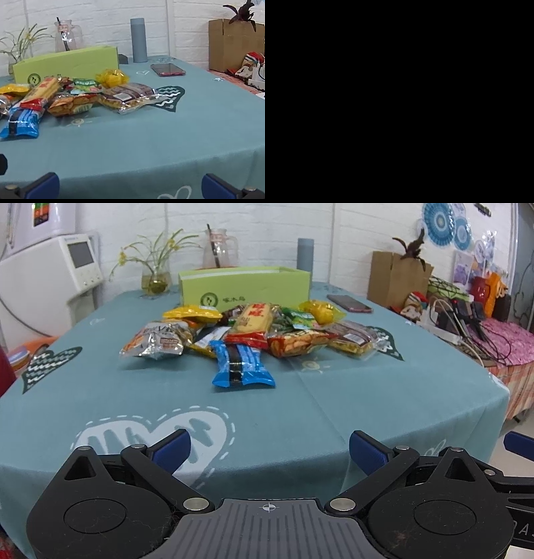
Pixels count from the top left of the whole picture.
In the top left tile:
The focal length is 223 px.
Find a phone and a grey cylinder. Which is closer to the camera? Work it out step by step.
Phone: at (168, 69), depth ≈ 66.5 cm
Grey cylinder: at (138, 40), depth ≈ 85.6 cm
Compare the depths: 66.5 < 85.6
Closer to the camera: phone
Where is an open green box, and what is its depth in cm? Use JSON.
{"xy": [67, 65], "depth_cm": 54.2}
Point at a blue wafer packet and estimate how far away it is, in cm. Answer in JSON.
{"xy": [23, 122], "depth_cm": 32.4}
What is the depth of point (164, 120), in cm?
34.3
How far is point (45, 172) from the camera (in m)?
0.235
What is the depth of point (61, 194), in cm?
22.3
